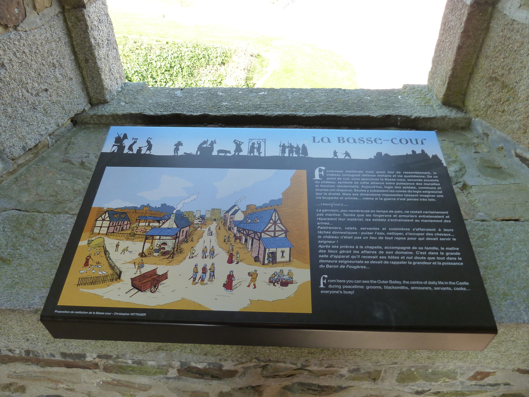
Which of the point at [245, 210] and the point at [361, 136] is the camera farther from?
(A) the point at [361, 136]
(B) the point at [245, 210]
A
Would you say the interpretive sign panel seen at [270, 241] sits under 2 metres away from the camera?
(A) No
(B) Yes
B
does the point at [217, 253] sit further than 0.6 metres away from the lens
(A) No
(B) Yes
B
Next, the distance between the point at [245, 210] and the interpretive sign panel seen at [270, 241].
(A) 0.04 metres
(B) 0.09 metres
B
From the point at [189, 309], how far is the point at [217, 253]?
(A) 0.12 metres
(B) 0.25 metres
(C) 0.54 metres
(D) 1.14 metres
A
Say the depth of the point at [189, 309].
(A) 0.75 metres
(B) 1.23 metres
A
